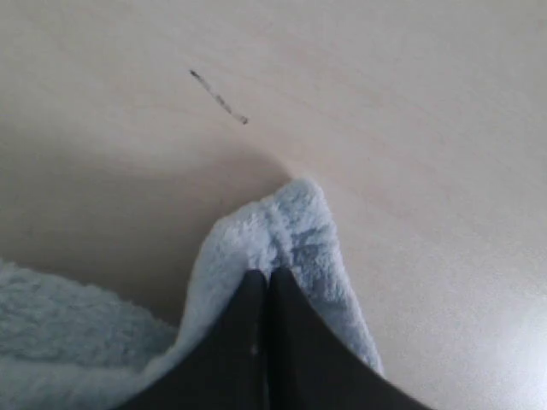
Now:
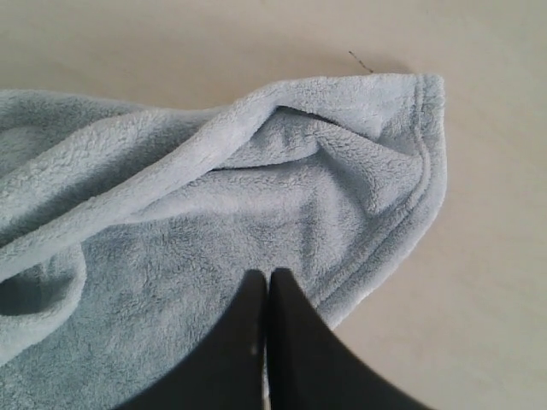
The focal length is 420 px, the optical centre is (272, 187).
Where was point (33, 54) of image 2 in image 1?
out of view
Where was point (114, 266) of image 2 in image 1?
out of view
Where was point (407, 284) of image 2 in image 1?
out of view
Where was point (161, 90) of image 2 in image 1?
out of view
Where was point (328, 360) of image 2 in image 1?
on the gripper
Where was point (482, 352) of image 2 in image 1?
out of view
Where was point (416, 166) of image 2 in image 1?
hidden
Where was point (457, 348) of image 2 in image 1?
out of view
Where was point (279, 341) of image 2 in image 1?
on the gripper
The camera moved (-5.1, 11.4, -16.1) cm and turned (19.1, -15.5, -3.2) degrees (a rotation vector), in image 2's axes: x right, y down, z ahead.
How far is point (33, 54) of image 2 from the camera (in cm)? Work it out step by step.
In image 1: out of view, so can't triangulate
Estimated depth ≈ 29.0 cm
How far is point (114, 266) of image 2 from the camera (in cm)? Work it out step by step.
In image 1: out of view, so can't triangulate
Estimated depth ≈ 25.4 cm
